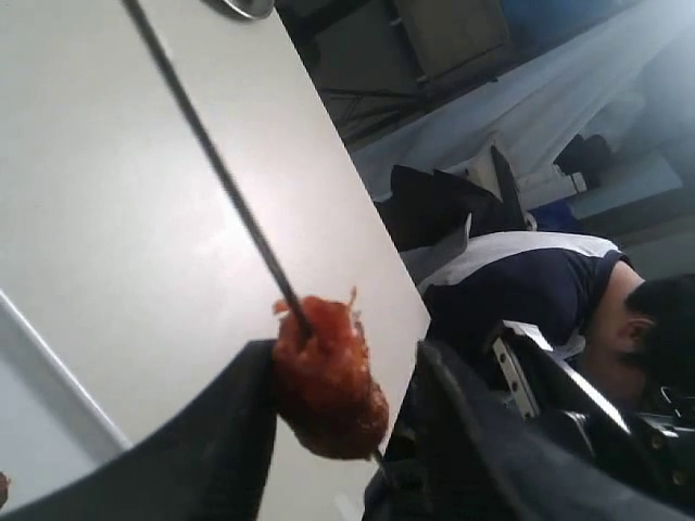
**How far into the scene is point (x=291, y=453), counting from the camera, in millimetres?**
478 millimetres

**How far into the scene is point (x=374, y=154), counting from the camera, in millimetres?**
2391 millimetres

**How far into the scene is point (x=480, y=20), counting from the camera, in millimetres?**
3357 millimetres

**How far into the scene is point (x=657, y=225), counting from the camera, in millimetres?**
3276 millimetres

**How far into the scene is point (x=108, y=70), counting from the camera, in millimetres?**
448 millimetres

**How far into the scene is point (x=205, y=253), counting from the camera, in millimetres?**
471 millimetres

